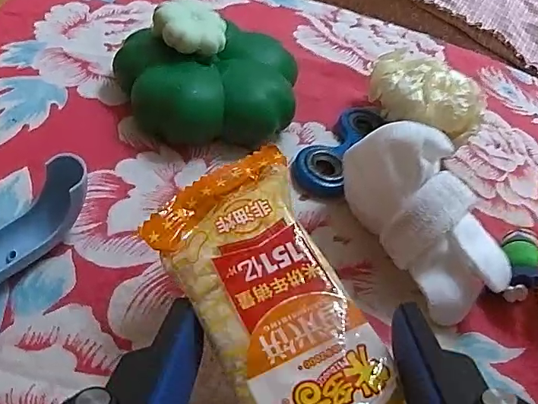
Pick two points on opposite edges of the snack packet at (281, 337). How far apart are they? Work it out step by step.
Real size ~ 3.5 cm
Opposite edges: (221, 366), (354, 303)
Apparent size = sqrt((354 - 221)**2 + (366 - 303)**2) = 147 px
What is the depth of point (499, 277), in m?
0.176
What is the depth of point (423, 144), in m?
0.172
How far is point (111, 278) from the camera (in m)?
0.159
